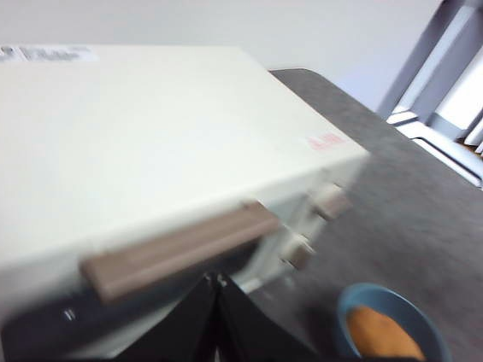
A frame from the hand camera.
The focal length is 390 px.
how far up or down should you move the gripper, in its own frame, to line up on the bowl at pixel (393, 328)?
0.199 m down

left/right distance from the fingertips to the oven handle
0.023 m to the left

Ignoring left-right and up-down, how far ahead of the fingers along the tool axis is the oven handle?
0.108 m

